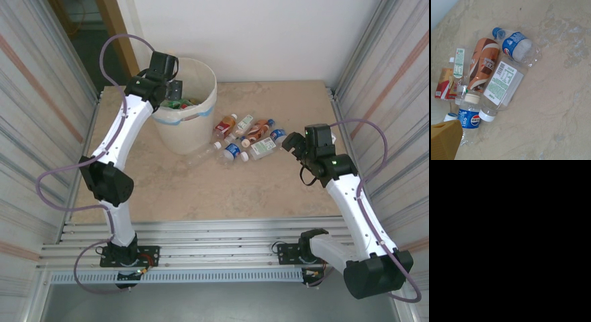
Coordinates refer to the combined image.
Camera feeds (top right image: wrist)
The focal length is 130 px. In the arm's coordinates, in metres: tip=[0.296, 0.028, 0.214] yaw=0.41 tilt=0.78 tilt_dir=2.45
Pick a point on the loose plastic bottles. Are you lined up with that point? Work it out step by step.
Loose plastic bottles: at (500, 81)
Going straight down, the gripper lands at: (567, 113)
Error right in the image ≈ -0.139 m
Error up in the image ≈ 0.072 m
Image right, in the arm's axes = (cos(yaw), sin(yaw)) = (cos(0.41), sin(0.41)) = (0.917, 0.399)
Image up, in the arm's axes = (-sin(yaw), cos(yaw)) = (-0.399, 0.917)
Move = error right × image right + error up × image up = -0.139 × (0.917, 0.399) + 0.072 × (-0.399, 0.917) = (-0.156, 0.011) m
New position = tip + move = (0.296, 0.028) + (-0.156, 0.011) = (0.140, 0.039) m
Distance to move = √((-0.156)² + 0.011²) = 0.156 m
Lined up (within 0.02 m)? 0.156 ≥ 0.02, so no
